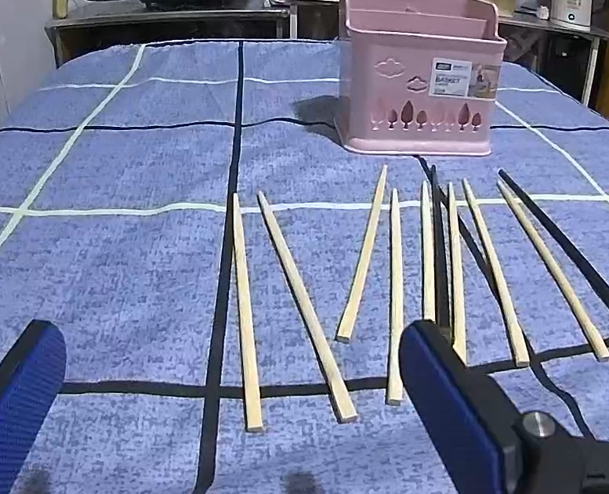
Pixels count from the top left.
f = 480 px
The 3D distance between pixel (119, 159) and pixel (140, 462) comes to 11 inches.
Out of pixel (145, 276) and pixel (140, 462), closest to the camera is pixel (140, 462).
In this photo, of pixel (501, 177) and pixel (21, 55), the more distant one is pixel (21, 55).
